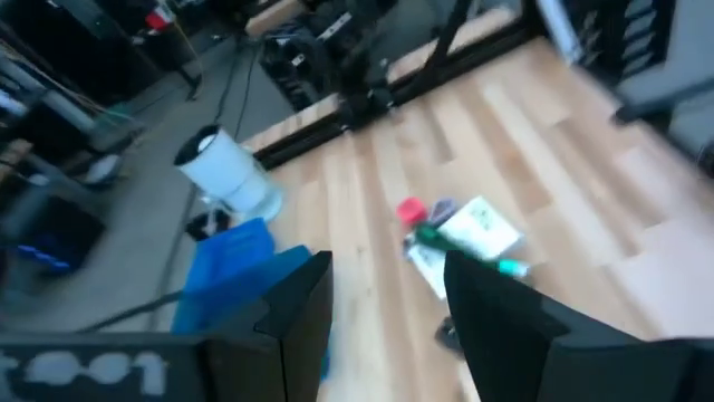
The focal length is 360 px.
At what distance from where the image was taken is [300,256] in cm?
54.3

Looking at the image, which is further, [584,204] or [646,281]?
[584,204]

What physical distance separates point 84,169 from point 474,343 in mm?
5188

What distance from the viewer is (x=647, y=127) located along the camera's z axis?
1.536 feet

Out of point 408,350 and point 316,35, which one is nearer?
point 408,350

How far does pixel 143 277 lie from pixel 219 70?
2990 mm

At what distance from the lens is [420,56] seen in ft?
2.74

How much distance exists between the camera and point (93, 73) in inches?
178.33

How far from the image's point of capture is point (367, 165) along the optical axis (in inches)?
27.15

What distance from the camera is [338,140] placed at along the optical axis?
0.79m

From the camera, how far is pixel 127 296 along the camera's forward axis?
2326 millimetres

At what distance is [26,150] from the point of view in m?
3.08

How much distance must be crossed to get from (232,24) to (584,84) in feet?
14.62

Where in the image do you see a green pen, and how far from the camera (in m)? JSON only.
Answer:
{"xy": [431, 236], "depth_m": 0.457}

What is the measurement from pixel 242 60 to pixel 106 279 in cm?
285.7

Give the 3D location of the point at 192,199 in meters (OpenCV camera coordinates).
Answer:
(-1.277, -0.040, 2.760)

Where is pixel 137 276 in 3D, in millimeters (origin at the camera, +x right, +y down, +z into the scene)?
(-1497, 485, 2426)

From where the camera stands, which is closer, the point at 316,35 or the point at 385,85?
the point at 316,35
